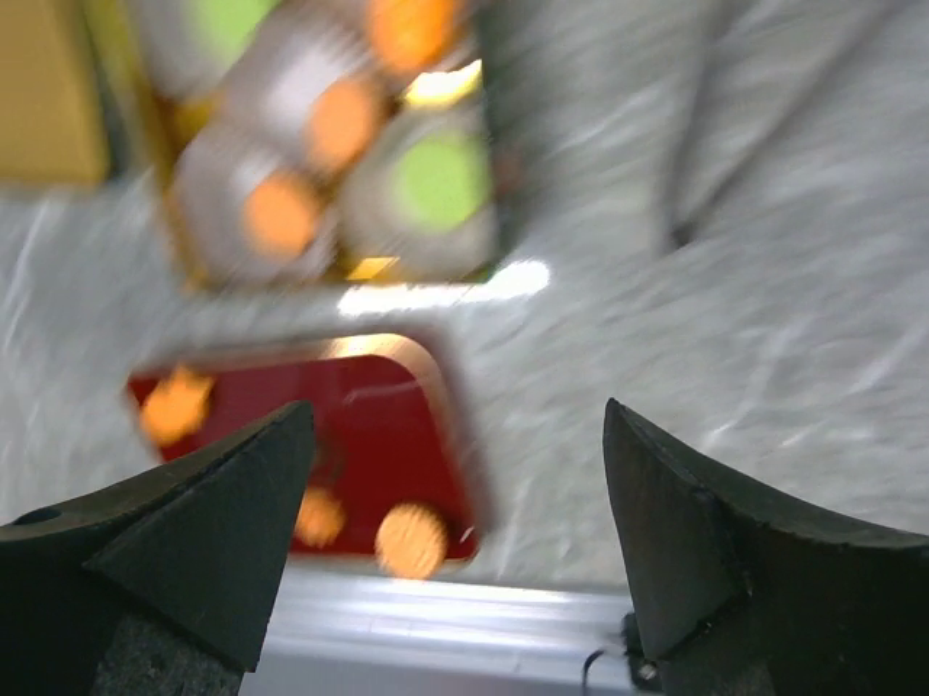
forward gap from fingertips along the gripper's axis to the red tray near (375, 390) - 0.12 meters
the red tray lateral displacement from the gripper axis - left by 0.06 meters
